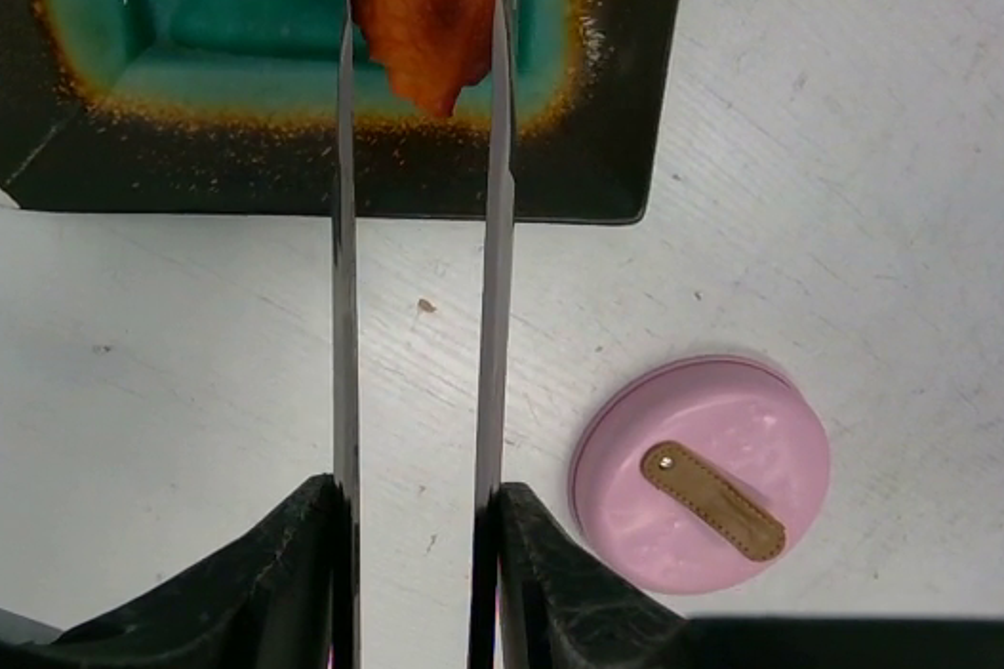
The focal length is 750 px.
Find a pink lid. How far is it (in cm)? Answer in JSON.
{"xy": [724, 406], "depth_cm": 28.8}
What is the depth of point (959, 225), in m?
0.291
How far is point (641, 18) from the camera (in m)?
0.224
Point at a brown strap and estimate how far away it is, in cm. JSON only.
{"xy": [671, 464], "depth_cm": 29.5}
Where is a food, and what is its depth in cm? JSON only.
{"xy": [420, 0], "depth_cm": 16.9}
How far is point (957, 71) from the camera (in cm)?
26.4
